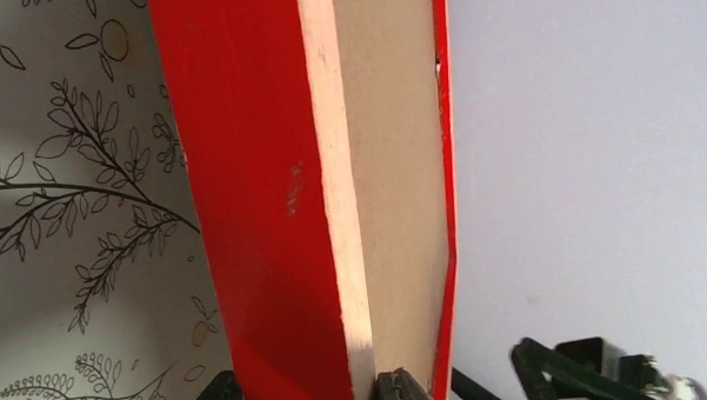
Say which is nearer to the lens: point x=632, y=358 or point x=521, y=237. Point x=632, y=358
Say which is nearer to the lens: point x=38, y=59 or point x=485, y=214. Point x=38, y=59
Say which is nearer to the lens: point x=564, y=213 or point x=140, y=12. Point x=140, y=12
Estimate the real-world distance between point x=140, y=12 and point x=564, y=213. 66.1cm
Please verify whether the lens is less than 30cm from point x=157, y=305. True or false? True
